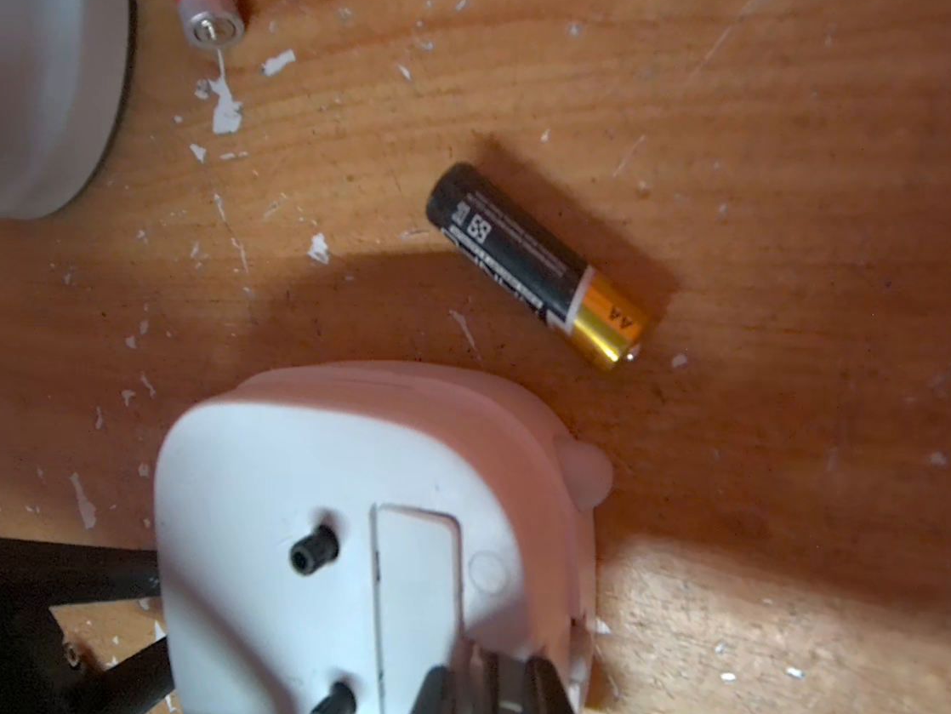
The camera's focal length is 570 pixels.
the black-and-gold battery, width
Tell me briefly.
The black-and-gold battery measures 1.3cm across.
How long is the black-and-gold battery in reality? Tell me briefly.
At its longest, the black-and-gold battery measures roughly 4.9cm.
